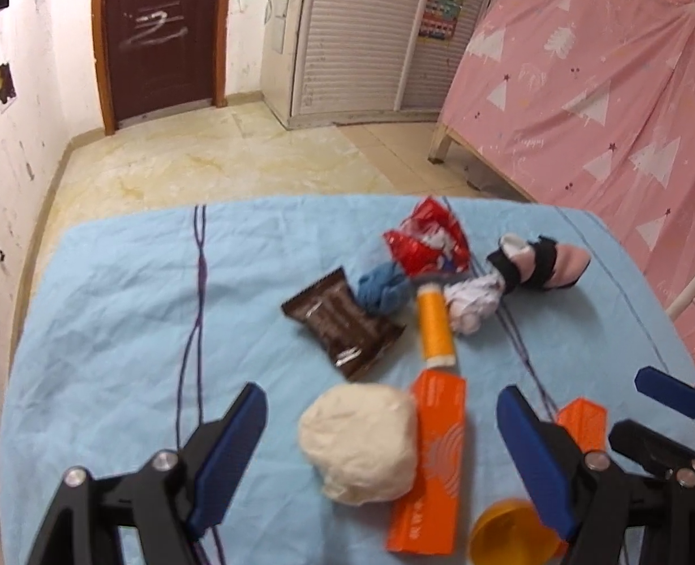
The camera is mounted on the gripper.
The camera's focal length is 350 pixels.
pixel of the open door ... No open door visible.
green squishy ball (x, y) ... Not in the image.
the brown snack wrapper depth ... 7.6 inches.
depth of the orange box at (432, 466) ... 5.3 inches.
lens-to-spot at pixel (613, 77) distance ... 35.8 inches.
